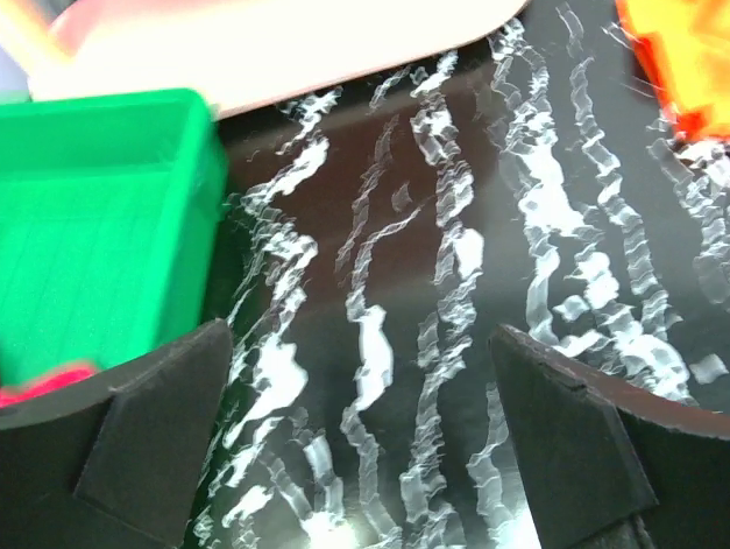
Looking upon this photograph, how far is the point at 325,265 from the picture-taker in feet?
0.889

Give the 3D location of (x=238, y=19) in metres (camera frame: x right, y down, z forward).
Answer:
(-0.094, -0.189, 0.336)

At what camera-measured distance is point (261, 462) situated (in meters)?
0.224

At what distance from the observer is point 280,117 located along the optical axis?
33.1 cm

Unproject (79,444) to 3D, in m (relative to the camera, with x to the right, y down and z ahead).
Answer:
(-0.046, 0.027, 0.072)

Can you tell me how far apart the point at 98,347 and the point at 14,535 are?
0.224 meters

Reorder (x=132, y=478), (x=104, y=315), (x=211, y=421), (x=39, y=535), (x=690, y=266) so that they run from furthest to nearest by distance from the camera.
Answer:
(x=104, y=315) → (x=690, y=266) → (x=211, y=421) → (x=132, y=478) → (x=39, y=535)

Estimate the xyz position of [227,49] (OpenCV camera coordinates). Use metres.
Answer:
(-0.097, -0.159, 0.321)

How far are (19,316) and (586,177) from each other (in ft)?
1.180

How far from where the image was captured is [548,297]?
246 millimetres

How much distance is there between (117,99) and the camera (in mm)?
274

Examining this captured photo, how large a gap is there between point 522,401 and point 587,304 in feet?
0.473

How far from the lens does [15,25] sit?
0.306 m

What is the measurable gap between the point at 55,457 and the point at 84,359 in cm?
22.5

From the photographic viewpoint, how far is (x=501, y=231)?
0.879 ft

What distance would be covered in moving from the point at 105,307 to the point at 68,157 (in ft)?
0.393

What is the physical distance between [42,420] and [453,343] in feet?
0.648

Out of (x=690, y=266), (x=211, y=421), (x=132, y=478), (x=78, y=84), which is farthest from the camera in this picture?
(x=78, y=84)

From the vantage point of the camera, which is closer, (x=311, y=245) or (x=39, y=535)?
(x=39, y=535)

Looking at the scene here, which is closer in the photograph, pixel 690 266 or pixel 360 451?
pixel 360 451

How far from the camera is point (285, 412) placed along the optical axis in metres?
0.234

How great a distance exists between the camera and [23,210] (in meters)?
0.315

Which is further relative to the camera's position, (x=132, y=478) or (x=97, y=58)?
(x=97, y=58)
